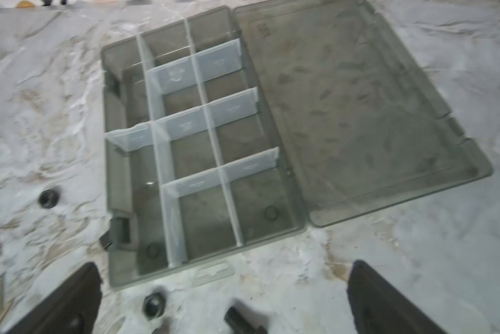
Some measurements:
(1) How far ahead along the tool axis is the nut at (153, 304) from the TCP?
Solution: About 10.1 cm, forward only.
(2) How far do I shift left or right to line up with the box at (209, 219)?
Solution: Probably 1.7 cm to the left.
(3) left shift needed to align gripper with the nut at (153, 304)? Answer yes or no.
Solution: yes
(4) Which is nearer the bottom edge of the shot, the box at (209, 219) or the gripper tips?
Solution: The gripper tips are closer to the bottom edge than the box at (209, 219).
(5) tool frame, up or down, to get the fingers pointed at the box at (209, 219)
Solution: Move down.
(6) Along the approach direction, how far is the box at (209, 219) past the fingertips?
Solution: Roughly 15.9 cm ahead of the tips.
